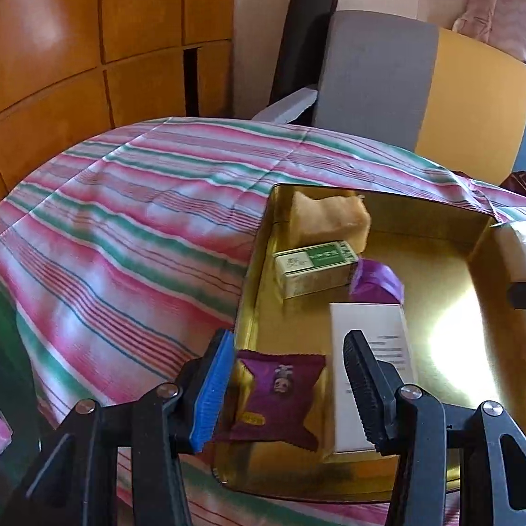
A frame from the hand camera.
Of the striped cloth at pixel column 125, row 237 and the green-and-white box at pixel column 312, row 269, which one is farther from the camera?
The striped cloth
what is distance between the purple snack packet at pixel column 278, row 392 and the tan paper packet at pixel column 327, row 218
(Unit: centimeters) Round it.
16 cm
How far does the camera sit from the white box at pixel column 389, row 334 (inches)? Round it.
6 in
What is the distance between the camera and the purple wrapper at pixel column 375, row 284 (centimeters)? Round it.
21 cm
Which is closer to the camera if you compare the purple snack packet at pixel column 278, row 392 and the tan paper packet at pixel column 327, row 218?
The purple snack packet
